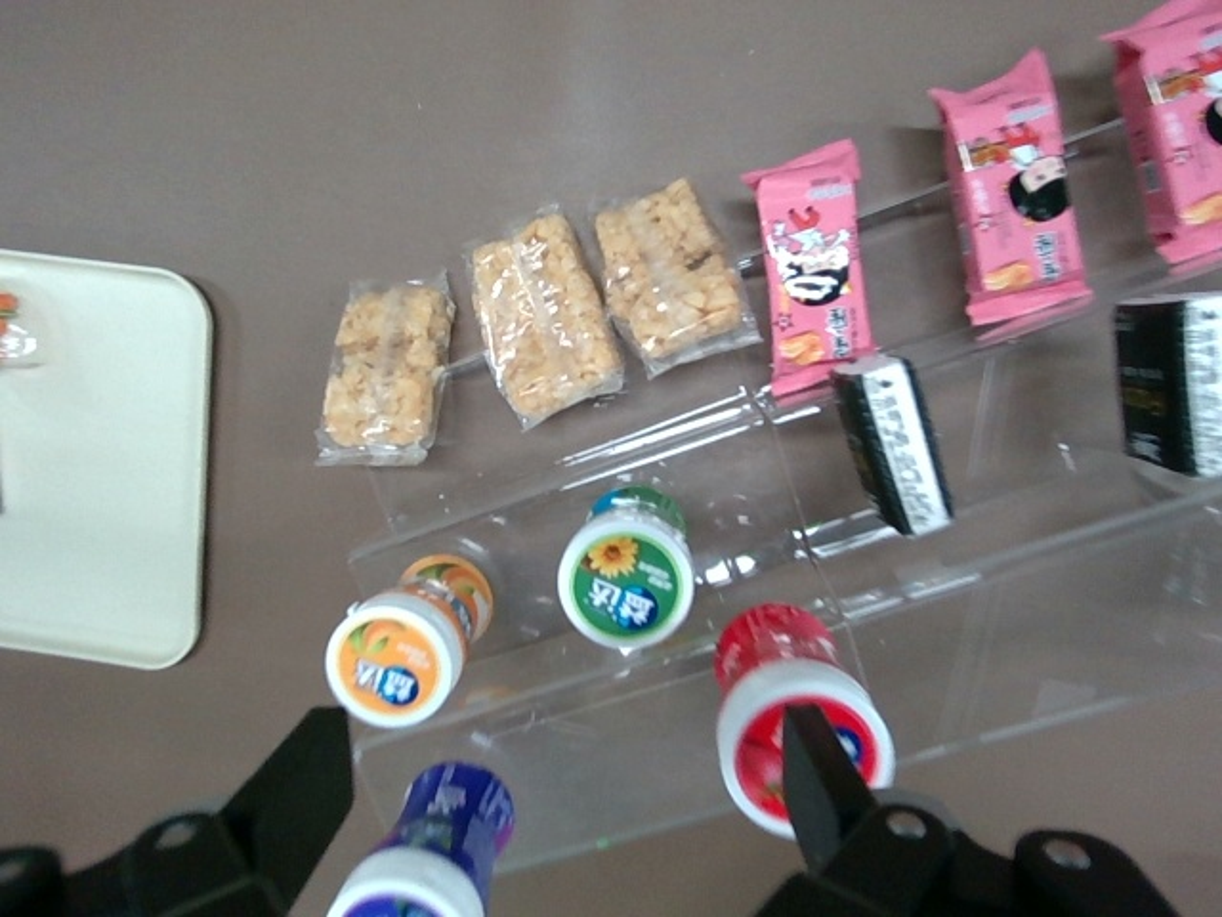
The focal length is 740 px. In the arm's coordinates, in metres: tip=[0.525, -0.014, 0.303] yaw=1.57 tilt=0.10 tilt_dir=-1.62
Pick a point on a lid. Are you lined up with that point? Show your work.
Lid: pixel (625, 583)
Going straight down, the gripper lands at: (630, 551)
Offset right in the image ≈ -0.002 m
Offset up in the image ≈ -0.014 m
Image right, in the arm's axes = (cos(yaw), sin(yaw)) = (cos(1.57), sin(1.57)) = (0.001, 1.000)
Image up, in the arm's axes = (-sin(yaw), cos(yaw)) = (-1.000, 0.001)
Move = offset right * image right + offset up * image up = -0.002 * (0.001, 1.000) + (-0.014) * (-1.000, 0.001) = (0.014, -0.002) m
Target = tip + move = (0.525, -0.014) + (0.014, -0.002) = (0.539, -0.016) m
Length of the move = sqrt(0.014^2 + (-0.002)^2) = 0.014 m
Lined up (within 0.02 m)? 0.014 < 0.02, so yes
